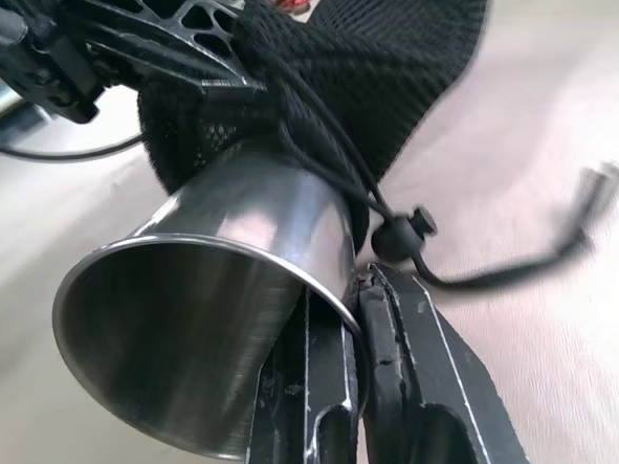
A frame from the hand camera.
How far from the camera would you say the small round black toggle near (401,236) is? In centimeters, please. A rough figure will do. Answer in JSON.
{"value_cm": 12}
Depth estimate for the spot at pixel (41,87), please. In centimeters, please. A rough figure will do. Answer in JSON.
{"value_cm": 13}
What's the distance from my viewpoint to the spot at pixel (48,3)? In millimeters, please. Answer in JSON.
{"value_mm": 115}
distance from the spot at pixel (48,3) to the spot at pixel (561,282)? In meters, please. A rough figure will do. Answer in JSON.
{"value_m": 0.16}
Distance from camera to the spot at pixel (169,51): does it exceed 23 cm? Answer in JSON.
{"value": false}
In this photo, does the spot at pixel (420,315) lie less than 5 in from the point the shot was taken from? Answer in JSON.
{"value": true}
